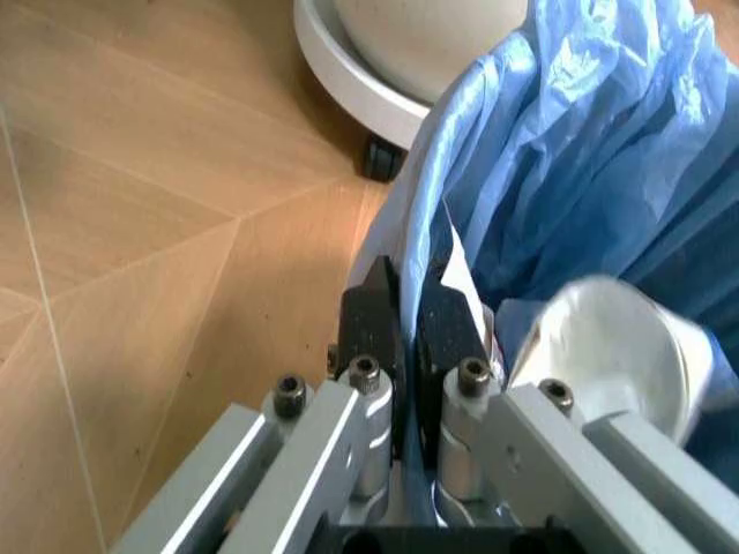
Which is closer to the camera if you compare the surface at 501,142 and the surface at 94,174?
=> the surface at 501,142
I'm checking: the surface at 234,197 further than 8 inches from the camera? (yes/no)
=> yes
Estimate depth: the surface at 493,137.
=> about 6.4 inches
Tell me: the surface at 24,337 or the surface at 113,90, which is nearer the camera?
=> the surface at 24,337
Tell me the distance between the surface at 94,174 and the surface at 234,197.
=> about 6.2 inches
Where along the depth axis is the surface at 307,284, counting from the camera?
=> about 17.0 inches
